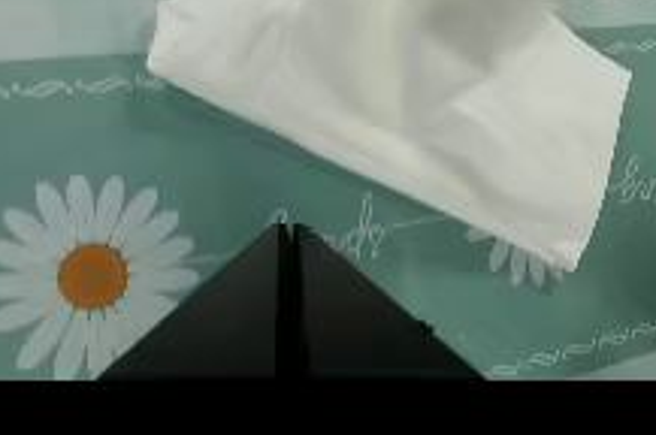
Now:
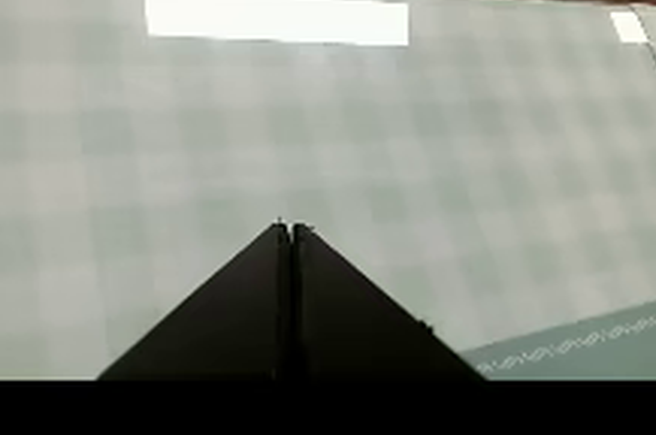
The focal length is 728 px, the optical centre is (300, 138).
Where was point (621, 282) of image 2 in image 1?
out of view
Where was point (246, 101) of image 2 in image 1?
out of view
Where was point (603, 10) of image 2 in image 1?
out of view
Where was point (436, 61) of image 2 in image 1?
out of view
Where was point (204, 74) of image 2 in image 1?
out of view
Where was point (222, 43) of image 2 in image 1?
out of view
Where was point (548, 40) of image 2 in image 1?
out of view
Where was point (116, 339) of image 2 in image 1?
out of view
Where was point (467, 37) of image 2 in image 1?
out of view
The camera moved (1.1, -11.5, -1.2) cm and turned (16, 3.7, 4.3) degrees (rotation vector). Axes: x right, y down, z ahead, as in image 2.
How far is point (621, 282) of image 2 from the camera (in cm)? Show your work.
Match in image 1: out of view, so can't triangulate
Depth by eye ≈ 69.7 cm
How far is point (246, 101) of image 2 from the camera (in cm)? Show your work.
Match in image 1: out of view, so can't triangulate
Depth by eye ≈ 59.7 cm
